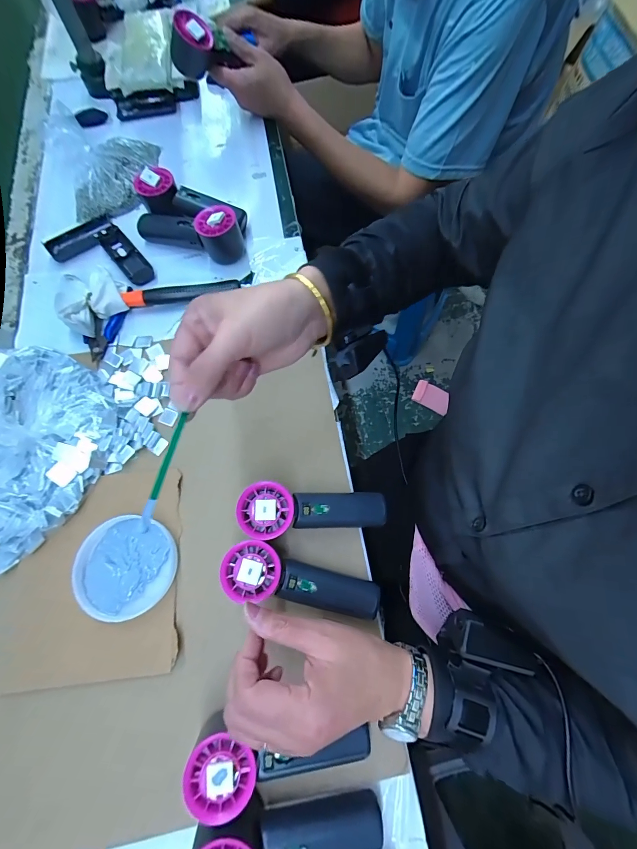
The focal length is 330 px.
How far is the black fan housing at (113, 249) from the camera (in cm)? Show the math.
Endpoints: (43, 243), (155, 276)
Real size ≈ 17.3 cm
Size in pixels = √((155 − 43)² + (276 − 243)²) = 117 px
Depth = focal length × real size / size in pixels = 330 × 17.3 / 117 = 48.8 cm
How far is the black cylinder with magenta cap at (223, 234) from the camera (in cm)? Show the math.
Endpoints: (210, 206), (230, 264)
Real size ≈ 8.9 cm
Size in pixels = √((230 − 210)² + (264 − 206)²) = 61 px
Depth = focal length × real size / size in pixels = 330 × 8.9 / 61 = 48.1 cm
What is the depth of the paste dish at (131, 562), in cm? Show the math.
Endpoints: (123, 515), (123, 622)
Real size ≈ 11.4 cm
Size in pixels = 622 − 515 = 107 px
Depth = focal length × real size / size in pixels = 330 × 11.4 / 107 = 35.2 cm
